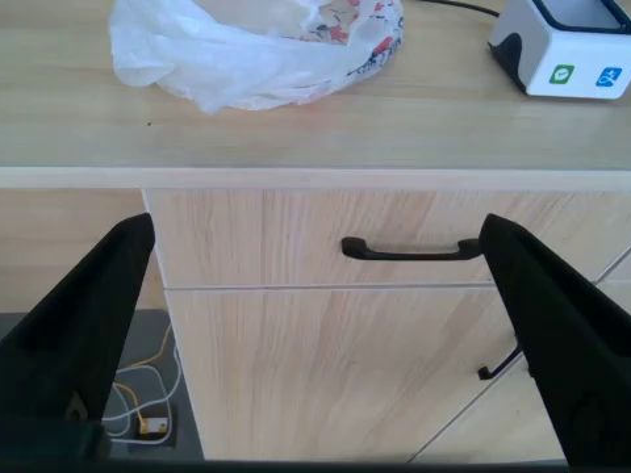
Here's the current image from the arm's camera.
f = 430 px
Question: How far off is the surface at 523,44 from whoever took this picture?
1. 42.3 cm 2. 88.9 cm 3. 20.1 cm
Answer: 1.

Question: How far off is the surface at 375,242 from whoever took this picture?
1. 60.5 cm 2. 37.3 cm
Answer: 2.

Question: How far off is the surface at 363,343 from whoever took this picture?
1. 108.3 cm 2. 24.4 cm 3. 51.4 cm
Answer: 3.

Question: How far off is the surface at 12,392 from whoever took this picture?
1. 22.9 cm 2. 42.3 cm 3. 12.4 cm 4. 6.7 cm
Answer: 4.

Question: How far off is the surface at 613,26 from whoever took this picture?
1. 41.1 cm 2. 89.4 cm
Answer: 1.

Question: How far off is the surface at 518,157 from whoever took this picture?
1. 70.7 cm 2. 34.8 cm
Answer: 2.

